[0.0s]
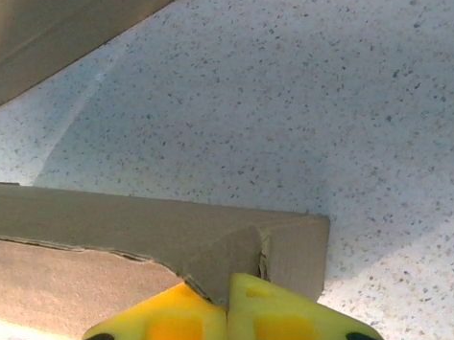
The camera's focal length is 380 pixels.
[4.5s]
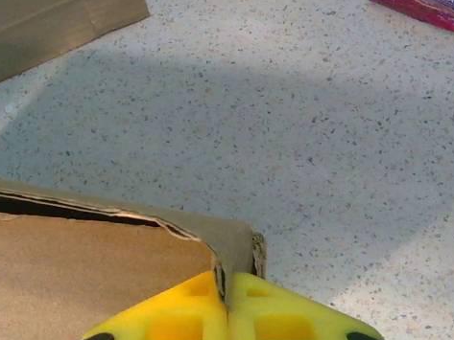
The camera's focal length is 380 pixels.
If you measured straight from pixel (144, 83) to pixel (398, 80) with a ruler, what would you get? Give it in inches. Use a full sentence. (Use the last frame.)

The distance separating pixel (144, 83) and pixel (398, 80) is roughly 7.9 inches.

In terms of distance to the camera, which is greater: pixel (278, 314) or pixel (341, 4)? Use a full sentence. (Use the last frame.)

Between pixel (278, 314) and pixel (341, 4), the one lying at greater depth is pixel (341, 4).

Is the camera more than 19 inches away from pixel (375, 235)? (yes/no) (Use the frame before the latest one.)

No

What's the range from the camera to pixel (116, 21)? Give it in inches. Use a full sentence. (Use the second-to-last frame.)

The depth of pixel (116, 21) is 13.5 inches.

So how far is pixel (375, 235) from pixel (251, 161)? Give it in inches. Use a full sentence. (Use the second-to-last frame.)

The actual distance between pixel (375, 235) and pixel (251, 161) is close to 3.9 inches.

